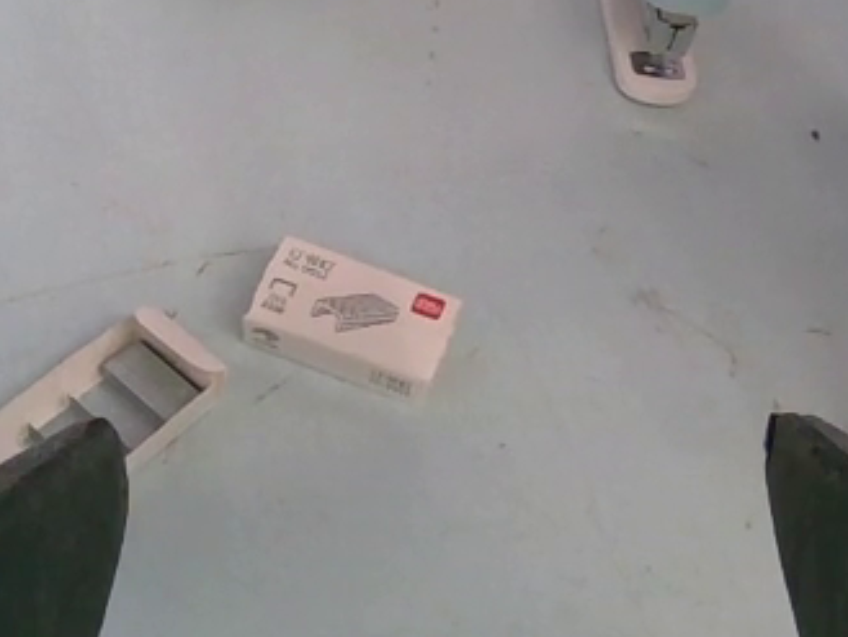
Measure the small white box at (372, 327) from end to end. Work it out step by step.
Actual size ≈ 5.4 cm
Opposite edges: (260, 286), (443, 354)
Size in the image = √((443 − 260)² + (354 − 286)²) = 195 px
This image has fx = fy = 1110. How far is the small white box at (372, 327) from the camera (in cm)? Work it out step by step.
Depth = focal length × actual size / size in the image = 1110 × 5.4 / 195 = 30.7 cm
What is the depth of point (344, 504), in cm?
29.0
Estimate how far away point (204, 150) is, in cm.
35.9
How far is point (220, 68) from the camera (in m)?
0.384
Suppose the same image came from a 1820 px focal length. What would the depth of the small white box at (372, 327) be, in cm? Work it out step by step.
Depth = focal length × actual size / size in the image = 1820 × 5.4 / 195 = 50.4 cm
